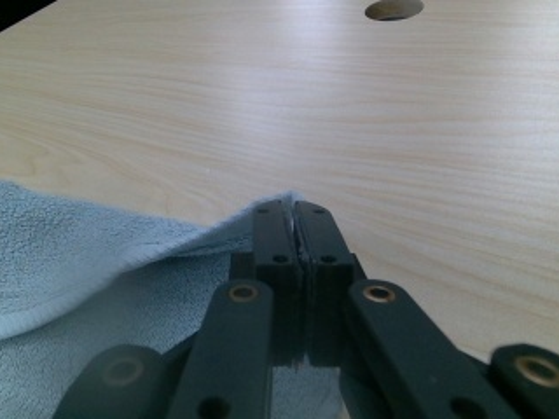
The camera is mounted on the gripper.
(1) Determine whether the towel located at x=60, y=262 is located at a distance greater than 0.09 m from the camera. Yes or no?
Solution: Yes.
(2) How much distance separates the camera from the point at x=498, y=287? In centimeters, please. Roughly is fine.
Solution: 16 cm from the camera.
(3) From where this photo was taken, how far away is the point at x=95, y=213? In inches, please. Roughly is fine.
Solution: That's 8 in.
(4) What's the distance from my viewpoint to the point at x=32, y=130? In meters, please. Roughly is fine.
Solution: About 0.31 m from the camera.
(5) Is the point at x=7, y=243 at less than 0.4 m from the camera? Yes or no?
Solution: Yes.
